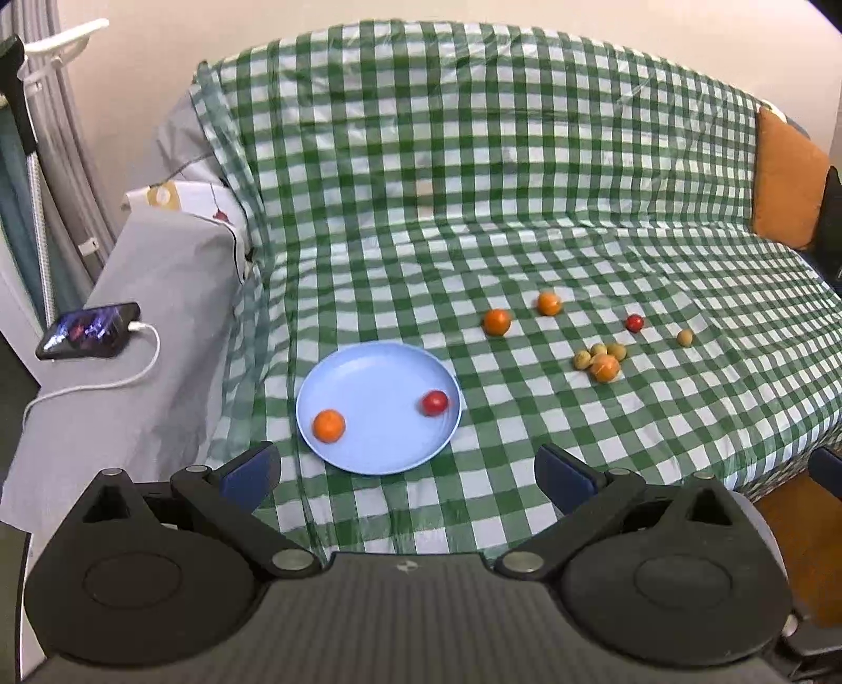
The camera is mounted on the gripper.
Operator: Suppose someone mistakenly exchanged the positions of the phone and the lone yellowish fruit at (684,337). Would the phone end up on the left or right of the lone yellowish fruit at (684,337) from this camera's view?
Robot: right
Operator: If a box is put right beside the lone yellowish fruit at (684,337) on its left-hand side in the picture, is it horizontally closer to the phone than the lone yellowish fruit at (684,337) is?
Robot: yes
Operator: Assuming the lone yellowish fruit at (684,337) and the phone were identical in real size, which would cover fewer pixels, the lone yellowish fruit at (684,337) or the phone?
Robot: the lone yellowish fruit
